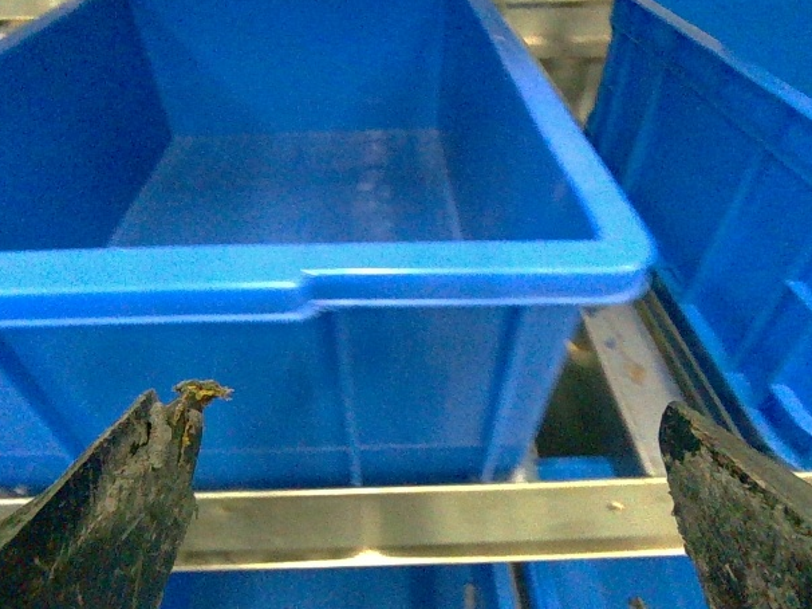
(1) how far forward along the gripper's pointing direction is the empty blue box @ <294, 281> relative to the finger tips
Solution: 6.3 cm
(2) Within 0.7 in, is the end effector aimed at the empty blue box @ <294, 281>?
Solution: No
